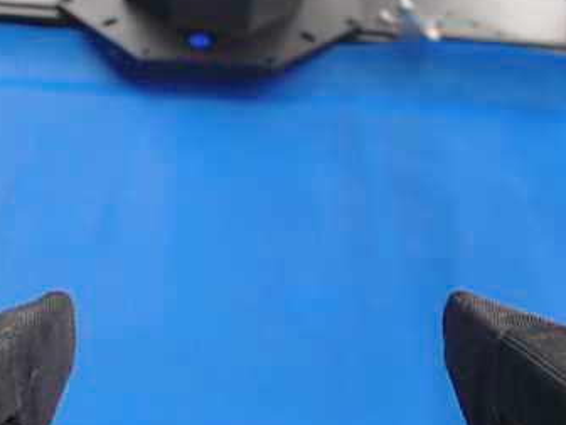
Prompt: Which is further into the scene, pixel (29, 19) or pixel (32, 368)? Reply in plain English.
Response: Pixel (29, 19) is farther.

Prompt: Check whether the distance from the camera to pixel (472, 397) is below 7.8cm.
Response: No

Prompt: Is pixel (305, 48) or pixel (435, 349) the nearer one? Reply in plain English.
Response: The closer one is pixel (435, 349).

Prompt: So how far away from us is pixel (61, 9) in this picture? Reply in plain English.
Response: Maybe 69.4cm.

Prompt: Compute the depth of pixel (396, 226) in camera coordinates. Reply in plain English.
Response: 60.7cm from the camera.

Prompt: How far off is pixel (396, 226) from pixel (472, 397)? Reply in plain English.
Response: My estimate is 45.7cm.

